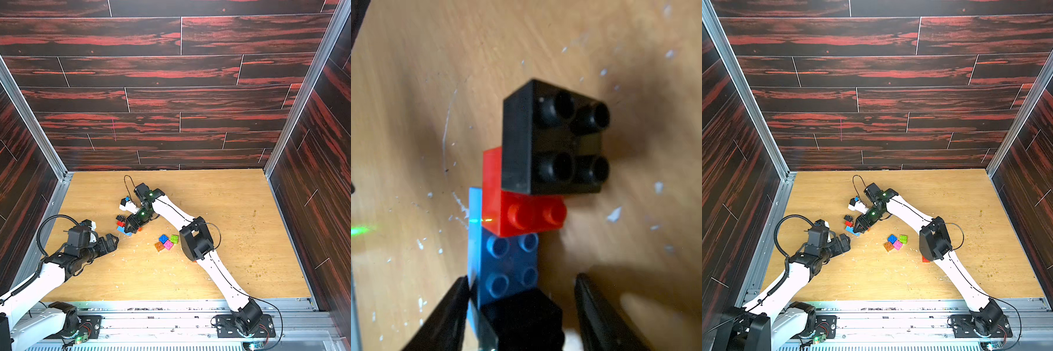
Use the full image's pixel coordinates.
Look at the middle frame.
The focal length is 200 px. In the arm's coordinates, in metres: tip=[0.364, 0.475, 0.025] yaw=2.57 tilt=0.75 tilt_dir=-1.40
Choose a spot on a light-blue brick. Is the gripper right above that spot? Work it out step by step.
Light-blue brick: at (507, 261)
Spot straight below the gripper: (517, 286)
Offset right in the image ≈ 0.000 m
Offset up in the image ≈ 0.014 m
Image right, in the arm's axes = (cos(yaw), sin(yaw)) = (cos(2.57), sin(2.57)) = (-0.841, 0.541)
Image up, in the arm's axes = (-sin(yaw), cos(yaw)) = (-0.541, -0.841)
Move = offset right × image right + offset up × image up = 0.000 × (-0.841, 0.541) + 0.014 × (-0.541, -0.841) = (-0.008, -0.012) m
Goal = tip + move = (0.364, 0.475) + (-0.008, -0.012) = (0.356, 0.463) m
Length of the move = √((-0.008)² + (-0.012)²) = 0.014 m
Lined up (within 0.02 m)? 0.014 < 0.02, so yes
